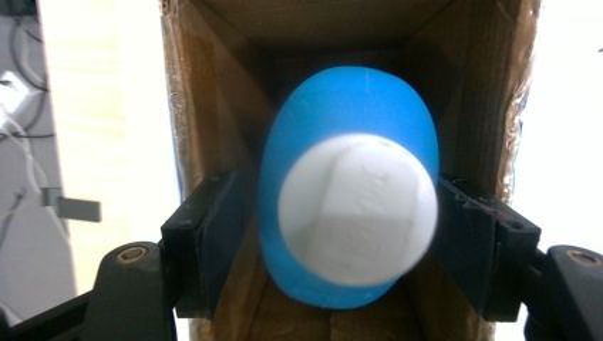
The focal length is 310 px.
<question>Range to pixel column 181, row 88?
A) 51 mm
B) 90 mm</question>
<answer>B</answer>
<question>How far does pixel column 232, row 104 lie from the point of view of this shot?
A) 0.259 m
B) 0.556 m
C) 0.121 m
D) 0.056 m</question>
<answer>C</answer>
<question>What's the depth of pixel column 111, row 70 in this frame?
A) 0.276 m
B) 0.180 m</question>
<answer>A</answer>
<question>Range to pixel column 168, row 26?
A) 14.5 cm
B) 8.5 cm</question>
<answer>B</answer>
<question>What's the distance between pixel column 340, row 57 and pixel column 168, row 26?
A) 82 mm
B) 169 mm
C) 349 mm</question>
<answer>B</answer>
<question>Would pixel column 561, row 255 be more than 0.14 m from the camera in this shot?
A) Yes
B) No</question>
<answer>B</answer>
